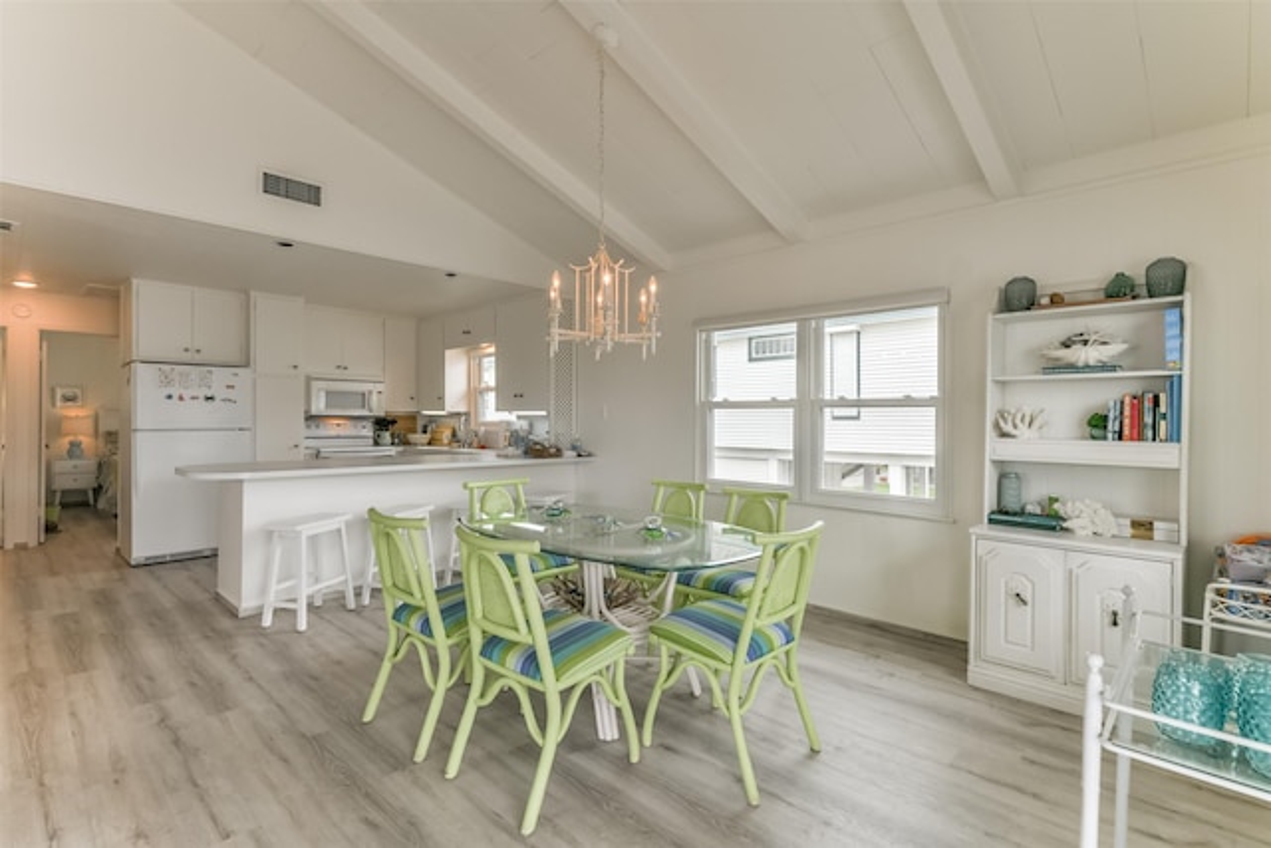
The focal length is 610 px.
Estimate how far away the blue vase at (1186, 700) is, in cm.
126.5
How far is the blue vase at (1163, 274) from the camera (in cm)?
267.6
